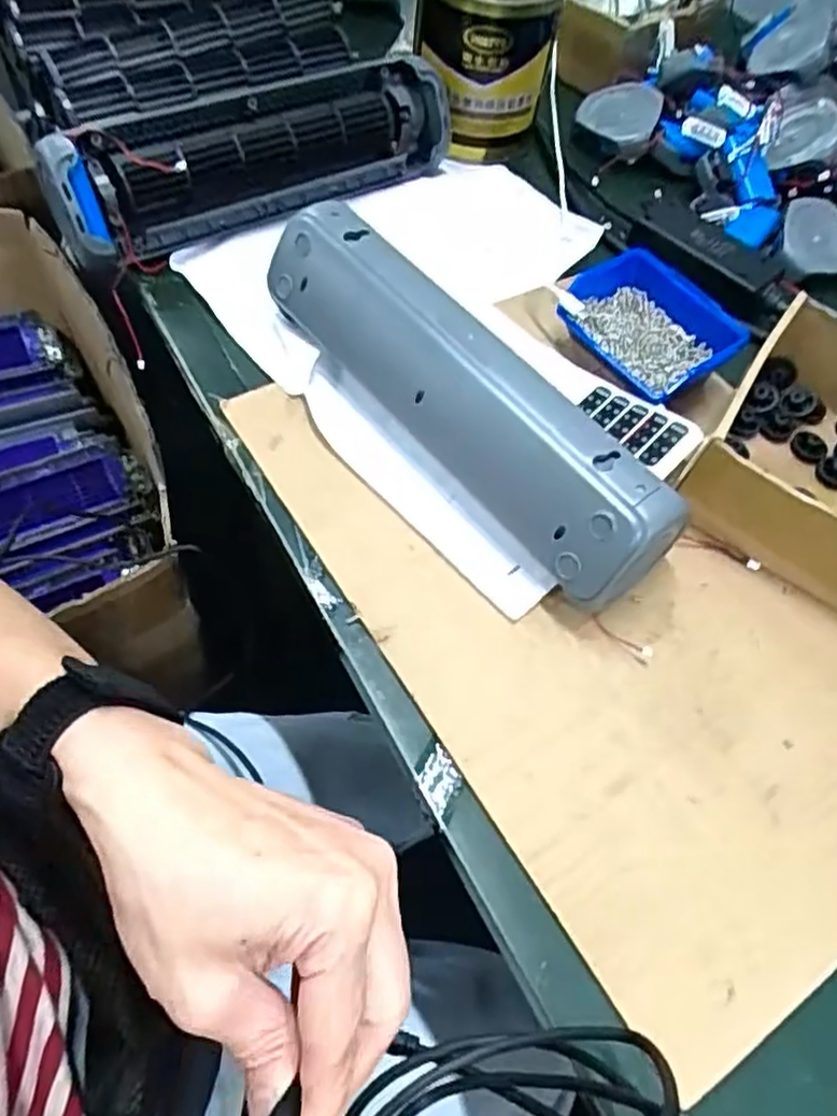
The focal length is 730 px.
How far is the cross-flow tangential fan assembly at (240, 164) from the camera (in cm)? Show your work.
Edges: (49, 209), (447, 120)
True size ~ 30.2 cm
Size in the image = sqrt((447 - 49)**2 + (209 - 120)**2) = 408 px
Depth = focal length * true size / size in the image = 730 * 30.2 / 408 = 54.0 cm
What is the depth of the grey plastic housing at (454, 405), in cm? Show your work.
Edges: (274, 252), (644, 573)
True size ~ 28.9 cm
Size in the image = sqrt((644 - 274)**2 + (573 - 252)**2) = 490 px
Depth = focal length * true size / size in the image = 730 * 28.9 / 490 = 43.1 cm
